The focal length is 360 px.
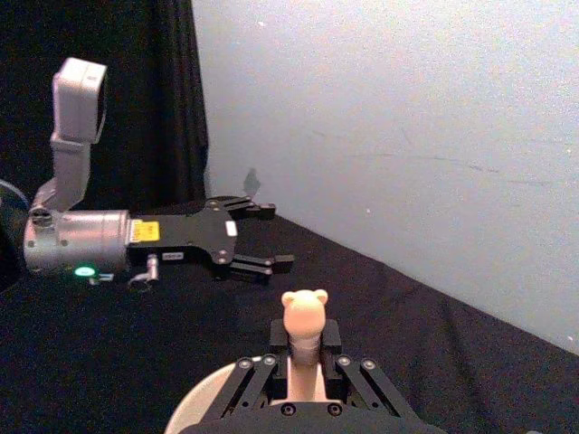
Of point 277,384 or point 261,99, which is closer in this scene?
point 277,384

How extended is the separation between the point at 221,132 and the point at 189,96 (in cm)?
12.4

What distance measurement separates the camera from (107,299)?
18.14 inches

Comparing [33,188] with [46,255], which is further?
[33,188]

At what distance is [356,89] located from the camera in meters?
0.537

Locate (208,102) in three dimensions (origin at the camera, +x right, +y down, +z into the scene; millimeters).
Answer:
(-199, -290, 900)

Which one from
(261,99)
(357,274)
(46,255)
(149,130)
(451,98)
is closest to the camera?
(46,255)

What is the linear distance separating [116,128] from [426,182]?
73.8cm

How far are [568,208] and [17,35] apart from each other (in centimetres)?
97.3

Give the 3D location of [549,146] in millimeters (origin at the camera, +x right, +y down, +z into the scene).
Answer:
(271, -72, 364)

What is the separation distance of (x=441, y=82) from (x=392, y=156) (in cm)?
11.8

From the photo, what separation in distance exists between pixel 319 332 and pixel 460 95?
390 mm

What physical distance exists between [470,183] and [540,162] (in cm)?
7.7

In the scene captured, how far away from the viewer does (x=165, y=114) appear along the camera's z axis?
0.908 meters

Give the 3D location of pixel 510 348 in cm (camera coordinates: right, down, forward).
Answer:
(24.3, 14.3, 38.3)

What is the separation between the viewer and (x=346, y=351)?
380 mm

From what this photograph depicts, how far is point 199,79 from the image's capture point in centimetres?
89.5

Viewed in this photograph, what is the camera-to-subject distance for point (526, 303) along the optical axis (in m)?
0.415

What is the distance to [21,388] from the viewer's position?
323 millimetres

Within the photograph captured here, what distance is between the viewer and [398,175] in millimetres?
514

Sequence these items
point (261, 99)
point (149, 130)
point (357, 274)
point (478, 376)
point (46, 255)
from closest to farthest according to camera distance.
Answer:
point (46, 255) → point (478, 376) → point (357, 274) → point (261, 99) → point (149, 130)

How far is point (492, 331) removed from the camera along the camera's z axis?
40.8 centimetres

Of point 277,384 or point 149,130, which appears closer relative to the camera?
point 277,384
